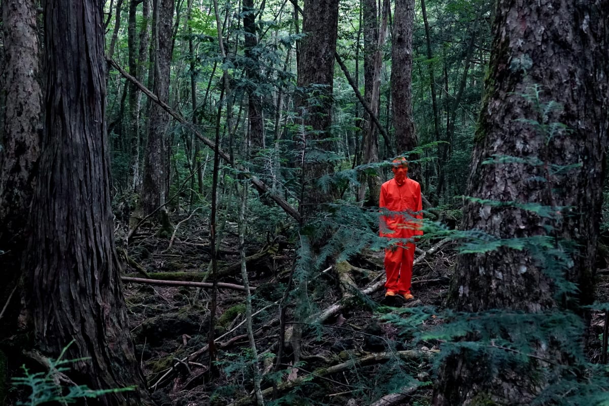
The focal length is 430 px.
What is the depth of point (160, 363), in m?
5.537
